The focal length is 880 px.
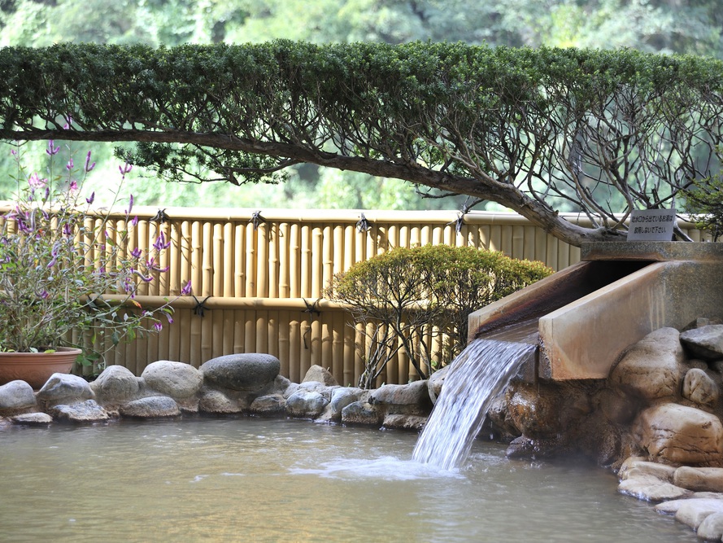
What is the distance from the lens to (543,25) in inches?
779

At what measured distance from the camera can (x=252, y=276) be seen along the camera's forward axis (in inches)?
348

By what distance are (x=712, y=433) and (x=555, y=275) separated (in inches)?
71.8

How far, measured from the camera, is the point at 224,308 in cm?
880

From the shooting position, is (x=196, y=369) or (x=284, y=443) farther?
(x=196, y=369)

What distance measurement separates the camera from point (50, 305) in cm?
753

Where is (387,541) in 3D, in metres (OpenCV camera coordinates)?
(0.12, 1.21, 3.93)

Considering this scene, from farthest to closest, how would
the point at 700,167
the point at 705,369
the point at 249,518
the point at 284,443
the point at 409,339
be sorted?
the point at 700,167 → the point at 409,339 → the point at 284,443 → the point at 705,369 → the point at 249,518

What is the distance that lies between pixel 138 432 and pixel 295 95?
9.18ft

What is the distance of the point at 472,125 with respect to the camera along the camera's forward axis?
6461 millimetres

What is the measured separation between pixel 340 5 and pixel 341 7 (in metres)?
0.16

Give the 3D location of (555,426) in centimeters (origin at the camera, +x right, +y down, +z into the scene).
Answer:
(128, 102, 577)

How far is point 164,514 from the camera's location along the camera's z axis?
435 centimetres

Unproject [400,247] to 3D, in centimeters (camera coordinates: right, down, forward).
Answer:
(35, -22, 787)

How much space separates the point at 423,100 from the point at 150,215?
3701 millimetres

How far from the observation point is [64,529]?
4057mm

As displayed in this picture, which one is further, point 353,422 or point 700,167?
point 700,167

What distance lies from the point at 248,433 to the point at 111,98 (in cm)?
273

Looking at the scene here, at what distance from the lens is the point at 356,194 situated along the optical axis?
19.4 metres

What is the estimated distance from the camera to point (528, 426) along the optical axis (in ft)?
19.1

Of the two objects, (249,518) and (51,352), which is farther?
(51,352)

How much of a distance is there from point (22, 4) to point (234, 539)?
65.2ft

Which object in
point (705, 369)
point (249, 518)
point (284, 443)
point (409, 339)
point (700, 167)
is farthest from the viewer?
point (700, 167)
